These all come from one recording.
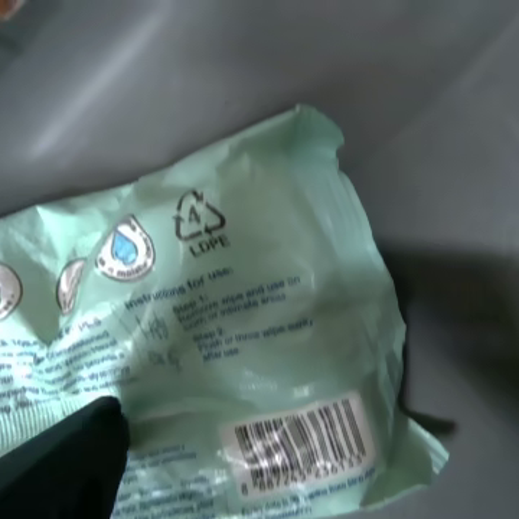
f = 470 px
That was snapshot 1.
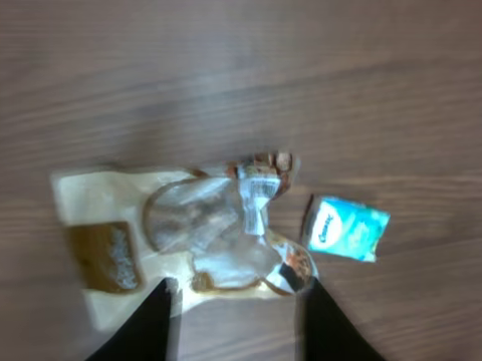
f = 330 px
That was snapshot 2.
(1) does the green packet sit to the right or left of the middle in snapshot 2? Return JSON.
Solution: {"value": "right"}
